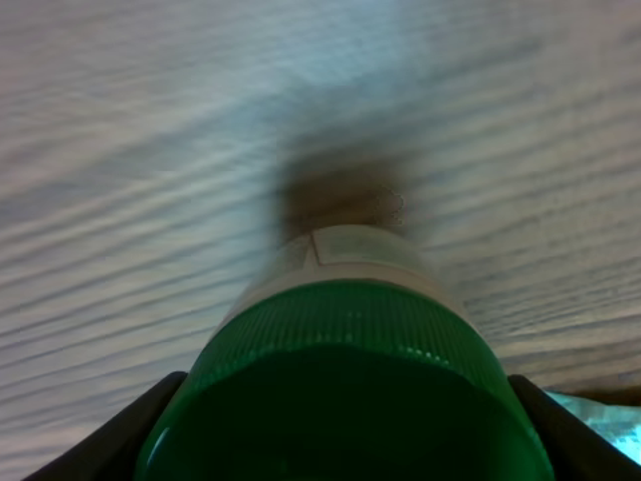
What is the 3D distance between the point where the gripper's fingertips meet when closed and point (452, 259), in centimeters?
10.3

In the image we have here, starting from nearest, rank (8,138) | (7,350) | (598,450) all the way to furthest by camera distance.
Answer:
1. (598,450)
2. (8,138)
3. (7,350)

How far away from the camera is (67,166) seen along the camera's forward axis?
0.594 ft

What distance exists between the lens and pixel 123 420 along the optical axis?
73mm

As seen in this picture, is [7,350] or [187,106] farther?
[7,350]

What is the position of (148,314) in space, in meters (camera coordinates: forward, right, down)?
(0.194, -0.073, 0.032)

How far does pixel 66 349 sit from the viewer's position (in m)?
0.199

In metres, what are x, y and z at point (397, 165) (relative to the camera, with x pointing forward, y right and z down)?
(0.174, 0.032, -0.031)

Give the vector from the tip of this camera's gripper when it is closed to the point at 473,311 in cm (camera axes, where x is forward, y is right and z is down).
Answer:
(9.2, 6.0, -0.3)

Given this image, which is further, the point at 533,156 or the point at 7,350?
the point at 7,350

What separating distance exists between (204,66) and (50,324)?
12.9cm

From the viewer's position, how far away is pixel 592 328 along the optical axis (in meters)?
0.185

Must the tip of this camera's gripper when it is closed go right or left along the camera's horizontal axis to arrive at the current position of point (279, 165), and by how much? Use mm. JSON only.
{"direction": "left", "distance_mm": 24}

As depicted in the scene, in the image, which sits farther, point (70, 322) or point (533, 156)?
point (70, 322)

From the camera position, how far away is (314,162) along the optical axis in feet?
0.577

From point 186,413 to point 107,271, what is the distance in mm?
144

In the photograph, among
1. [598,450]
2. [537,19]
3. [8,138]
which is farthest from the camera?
[8,138]

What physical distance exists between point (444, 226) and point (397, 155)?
3.6cm

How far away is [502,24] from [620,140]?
0.068m

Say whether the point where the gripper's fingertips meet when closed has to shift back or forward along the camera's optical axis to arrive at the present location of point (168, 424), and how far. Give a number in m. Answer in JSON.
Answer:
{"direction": "back", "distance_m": 0.030}

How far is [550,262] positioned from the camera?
0.180 m

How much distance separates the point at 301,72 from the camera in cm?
16.9

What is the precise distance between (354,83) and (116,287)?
0.429 ft

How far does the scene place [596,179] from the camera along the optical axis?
0.561 feet

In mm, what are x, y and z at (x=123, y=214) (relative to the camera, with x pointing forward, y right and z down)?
(184, -80, -11)

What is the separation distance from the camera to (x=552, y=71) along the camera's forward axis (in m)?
0.163
